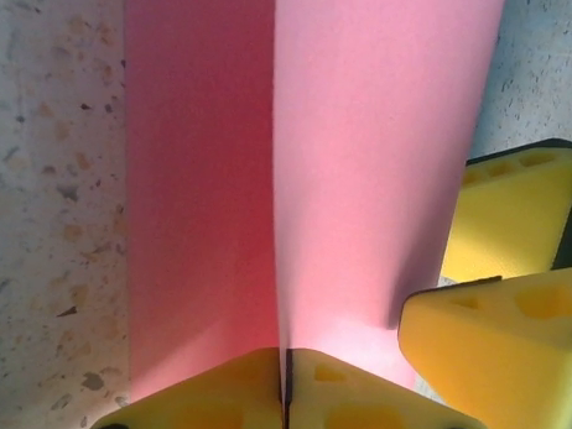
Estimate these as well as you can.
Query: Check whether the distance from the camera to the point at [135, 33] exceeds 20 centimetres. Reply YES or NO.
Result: NO
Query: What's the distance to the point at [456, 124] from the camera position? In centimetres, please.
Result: 11.1 centimetres
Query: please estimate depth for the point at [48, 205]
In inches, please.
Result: 2.8 inches
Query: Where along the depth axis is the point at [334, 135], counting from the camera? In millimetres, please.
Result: 91 millimetres
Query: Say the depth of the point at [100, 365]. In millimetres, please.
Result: 88 millimetres
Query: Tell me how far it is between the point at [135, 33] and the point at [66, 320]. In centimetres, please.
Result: 4.8 centimetres
